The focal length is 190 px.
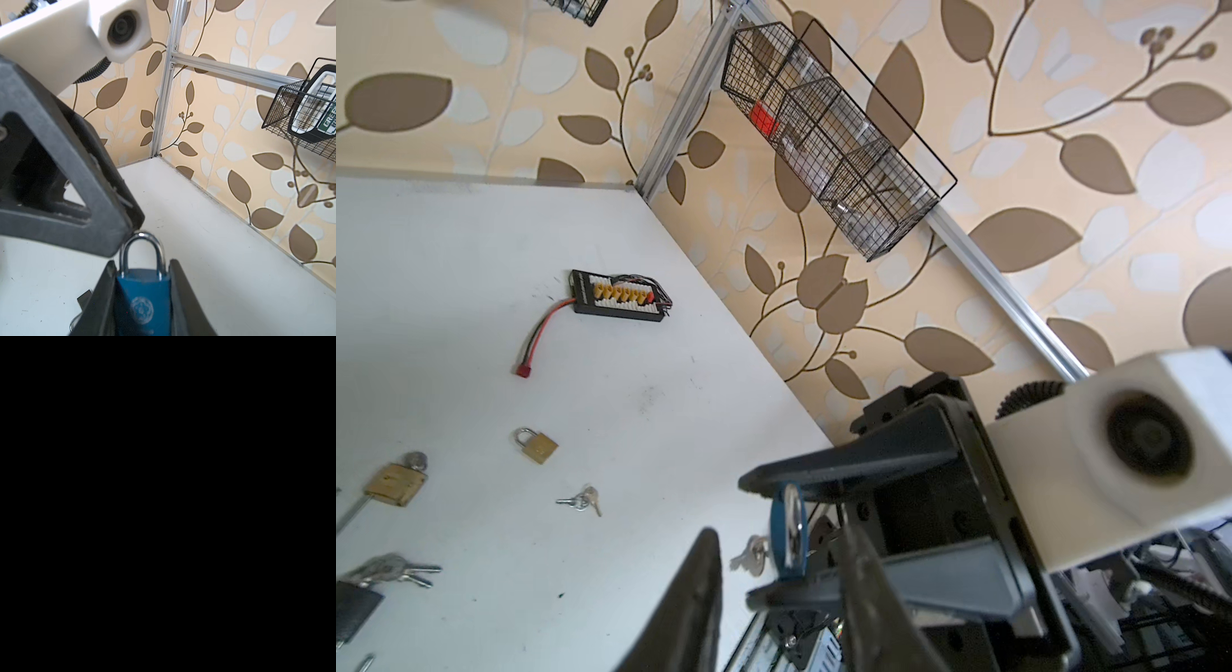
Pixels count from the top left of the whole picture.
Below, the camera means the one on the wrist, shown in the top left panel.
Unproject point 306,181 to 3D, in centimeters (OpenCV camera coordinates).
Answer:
(37.2, 3.3, 56.9)

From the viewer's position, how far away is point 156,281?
7.2 centimetres

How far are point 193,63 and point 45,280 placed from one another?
2.518 ft

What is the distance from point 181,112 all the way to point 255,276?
59.2cm

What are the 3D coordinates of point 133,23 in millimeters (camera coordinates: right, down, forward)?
(-21, -80, 107)

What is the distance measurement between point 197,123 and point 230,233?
0.39 meters

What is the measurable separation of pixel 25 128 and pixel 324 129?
48.3 cm

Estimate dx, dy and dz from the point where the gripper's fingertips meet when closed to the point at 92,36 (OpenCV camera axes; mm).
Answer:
(-27, -114, 0)

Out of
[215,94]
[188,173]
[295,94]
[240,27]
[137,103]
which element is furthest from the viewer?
[188,173]

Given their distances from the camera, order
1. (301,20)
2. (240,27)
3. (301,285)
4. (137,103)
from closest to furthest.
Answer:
(301,20), (301,285), (240,27), (137,103)

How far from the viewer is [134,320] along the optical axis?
0.225 ft

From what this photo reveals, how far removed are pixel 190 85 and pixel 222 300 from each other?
66.2cm

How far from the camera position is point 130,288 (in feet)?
0.23

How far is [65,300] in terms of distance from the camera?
37.3 centimetres

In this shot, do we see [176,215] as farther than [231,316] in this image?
Yes

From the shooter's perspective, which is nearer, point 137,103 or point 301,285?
point 301,285

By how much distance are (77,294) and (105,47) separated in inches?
17.96

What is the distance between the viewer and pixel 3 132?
0.217 ft

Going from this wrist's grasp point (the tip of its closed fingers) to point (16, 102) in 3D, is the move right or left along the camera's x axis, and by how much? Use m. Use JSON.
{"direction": "left", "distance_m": 0.044}

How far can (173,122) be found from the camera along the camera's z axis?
86.2cm

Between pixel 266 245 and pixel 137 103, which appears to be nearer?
pixel 266 245

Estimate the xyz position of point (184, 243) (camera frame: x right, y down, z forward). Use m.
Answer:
(0.045, 0.204, 0.559)

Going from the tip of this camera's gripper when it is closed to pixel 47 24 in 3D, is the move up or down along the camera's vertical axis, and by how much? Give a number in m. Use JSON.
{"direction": "up", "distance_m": 0.109}

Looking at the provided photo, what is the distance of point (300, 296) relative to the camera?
517mm

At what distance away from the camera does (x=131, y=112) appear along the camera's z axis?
78.4 cm

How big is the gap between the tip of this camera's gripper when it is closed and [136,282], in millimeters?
26

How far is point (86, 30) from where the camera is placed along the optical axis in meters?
0.09
